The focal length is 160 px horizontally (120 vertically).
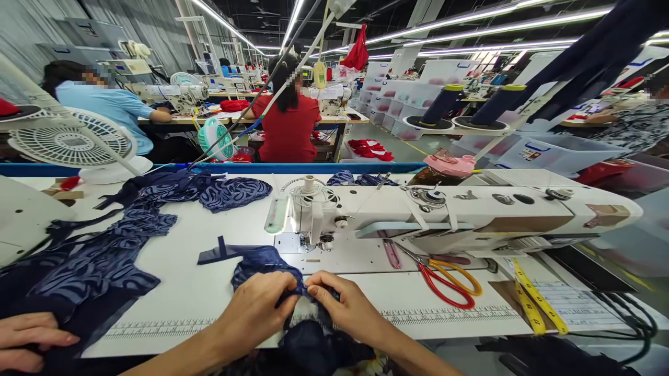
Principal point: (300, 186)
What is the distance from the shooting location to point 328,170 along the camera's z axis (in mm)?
735

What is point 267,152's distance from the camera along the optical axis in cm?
107.0

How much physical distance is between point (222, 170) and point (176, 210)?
0.275 m

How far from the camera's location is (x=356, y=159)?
5.556ft

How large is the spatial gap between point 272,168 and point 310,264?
510mm

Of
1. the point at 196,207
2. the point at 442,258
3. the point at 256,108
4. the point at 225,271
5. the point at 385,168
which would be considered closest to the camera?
the point at 225,271

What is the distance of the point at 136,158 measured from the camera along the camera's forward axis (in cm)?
59.9

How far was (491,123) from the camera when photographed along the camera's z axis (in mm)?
424

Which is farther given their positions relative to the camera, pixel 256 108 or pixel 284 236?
pixel 256 108

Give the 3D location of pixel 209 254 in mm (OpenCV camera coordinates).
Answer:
(-201, 198, 362)

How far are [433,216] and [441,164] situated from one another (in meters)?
0.306

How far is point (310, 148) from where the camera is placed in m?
1.132

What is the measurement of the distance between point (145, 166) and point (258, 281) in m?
0.685

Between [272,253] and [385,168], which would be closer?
[272,253]

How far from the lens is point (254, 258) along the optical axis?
1.079 ft

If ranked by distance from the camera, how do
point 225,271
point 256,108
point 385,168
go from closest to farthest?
point 225,271 → point 385,168 → point 256,108

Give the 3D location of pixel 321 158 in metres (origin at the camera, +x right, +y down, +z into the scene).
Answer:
(0.268, -0.487, 2.135)

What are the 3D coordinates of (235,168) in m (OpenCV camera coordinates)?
(-0.272, -0.103, 0.687)

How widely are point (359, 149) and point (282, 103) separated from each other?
43.95 inches

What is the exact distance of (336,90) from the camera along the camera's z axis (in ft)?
3.949

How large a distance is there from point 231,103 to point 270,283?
1543 millimetres

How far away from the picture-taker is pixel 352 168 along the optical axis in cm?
77.3

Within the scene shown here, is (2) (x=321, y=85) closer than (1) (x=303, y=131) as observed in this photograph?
Yes
